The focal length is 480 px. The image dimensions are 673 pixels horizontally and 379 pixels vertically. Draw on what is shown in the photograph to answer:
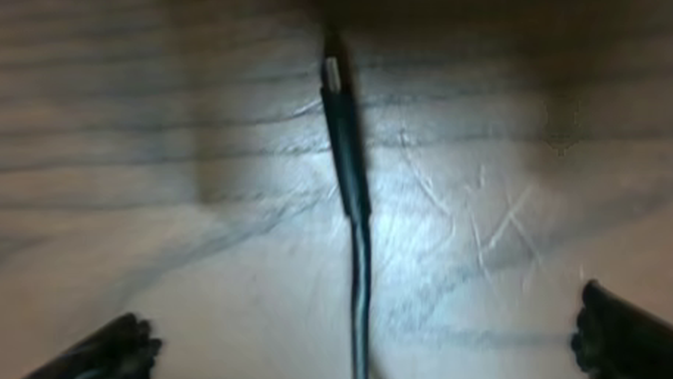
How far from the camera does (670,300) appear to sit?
12.8 cm

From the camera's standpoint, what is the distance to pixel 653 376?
77 mm

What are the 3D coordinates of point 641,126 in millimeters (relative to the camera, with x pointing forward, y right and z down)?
(104, 68, -14)

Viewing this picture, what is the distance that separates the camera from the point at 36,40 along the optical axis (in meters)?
0.102

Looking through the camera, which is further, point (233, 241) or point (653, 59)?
point (233, 241)

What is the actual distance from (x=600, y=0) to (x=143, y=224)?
117mm

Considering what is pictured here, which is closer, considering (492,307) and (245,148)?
(245,148)

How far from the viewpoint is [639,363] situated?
0.264 feet

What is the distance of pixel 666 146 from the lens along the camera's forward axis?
0.346 feet

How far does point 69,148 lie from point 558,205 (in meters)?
0.119

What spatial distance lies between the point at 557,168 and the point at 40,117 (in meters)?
0.121

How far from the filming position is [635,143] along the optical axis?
0.106 m

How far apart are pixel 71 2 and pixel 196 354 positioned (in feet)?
0.336

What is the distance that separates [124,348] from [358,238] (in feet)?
0.189

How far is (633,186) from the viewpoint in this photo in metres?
0.111

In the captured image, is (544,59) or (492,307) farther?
(492,307)

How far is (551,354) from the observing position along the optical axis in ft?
0.462

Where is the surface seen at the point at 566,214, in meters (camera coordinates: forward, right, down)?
(0.116, 0.057, 0.006)

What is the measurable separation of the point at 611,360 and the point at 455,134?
54mm

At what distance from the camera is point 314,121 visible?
4.25 inches

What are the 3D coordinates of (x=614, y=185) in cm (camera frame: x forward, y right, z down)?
(11.1, 6.6, -0.1)
